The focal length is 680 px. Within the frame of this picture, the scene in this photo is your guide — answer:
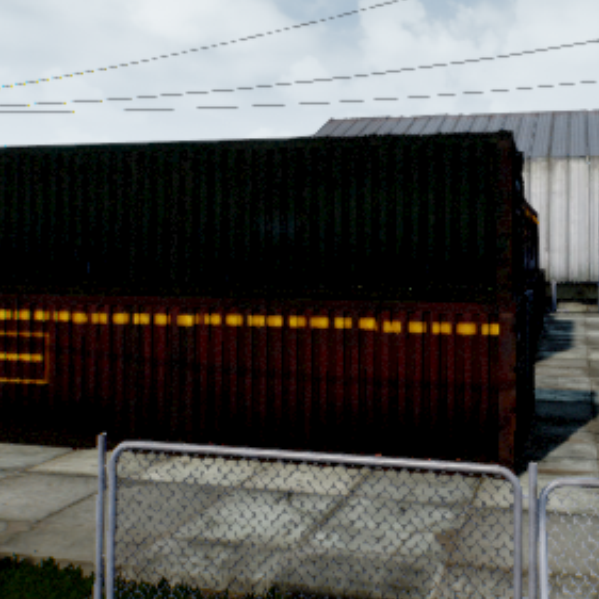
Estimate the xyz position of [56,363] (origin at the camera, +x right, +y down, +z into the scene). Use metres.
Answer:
(-4.57, 1.15, 15.07)

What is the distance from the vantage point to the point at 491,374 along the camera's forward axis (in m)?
11.6

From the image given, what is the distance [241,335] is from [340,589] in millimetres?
6032

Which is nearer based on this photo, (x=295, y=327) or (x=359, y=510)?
(x=359, y=510)

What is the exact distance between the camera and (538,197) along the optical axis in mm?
48135

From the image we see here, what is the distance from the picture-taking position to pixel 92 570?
376 inches

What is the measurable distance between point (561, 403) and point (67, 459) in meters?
11.3

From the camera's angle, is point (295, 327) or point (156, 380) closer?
point (295, 327)

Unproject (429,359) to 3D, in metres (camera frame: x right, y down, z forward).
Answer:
(2.40, 1.02, 12.05)

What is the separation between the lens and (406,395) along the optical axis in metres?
12.2

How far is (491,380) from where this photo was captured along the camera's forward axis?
1163 centimetres

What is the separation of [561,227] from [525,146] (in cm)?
825

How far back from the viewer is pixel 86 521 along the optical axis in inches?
431

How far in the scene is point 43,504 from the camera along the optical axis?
1180cm

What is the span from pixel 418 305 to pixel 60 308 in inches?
290

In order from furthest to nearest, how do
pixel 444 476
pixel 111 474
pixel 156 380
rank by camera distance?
pixel 156 380, pixel 444 476, pixel 111 474

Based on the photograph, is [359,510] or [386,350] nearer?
[359,510]

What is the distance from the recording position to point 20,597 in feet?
28.5

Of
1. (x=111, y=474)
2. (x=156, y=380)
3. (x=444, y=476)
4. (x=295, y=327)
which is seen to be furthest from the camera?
(x=156, y=380)

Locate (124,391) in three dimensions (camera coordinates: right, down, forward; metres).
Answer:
(-3.17, 1.67, 14.51)

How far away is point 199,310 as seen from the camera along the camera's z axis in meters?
13.8

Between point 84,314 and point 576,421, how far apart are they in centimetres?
1087

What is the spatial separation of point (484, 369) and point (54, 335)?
866cm
